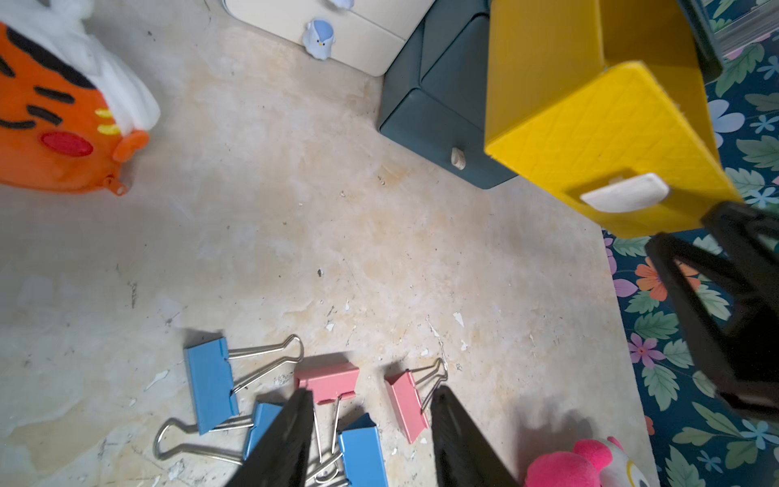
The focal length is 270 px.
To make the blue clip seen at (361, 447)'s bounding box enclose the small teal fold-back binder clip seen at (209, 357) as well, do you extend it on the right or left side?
left
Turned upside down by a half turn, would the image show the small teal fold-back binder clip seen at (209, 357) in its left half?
no
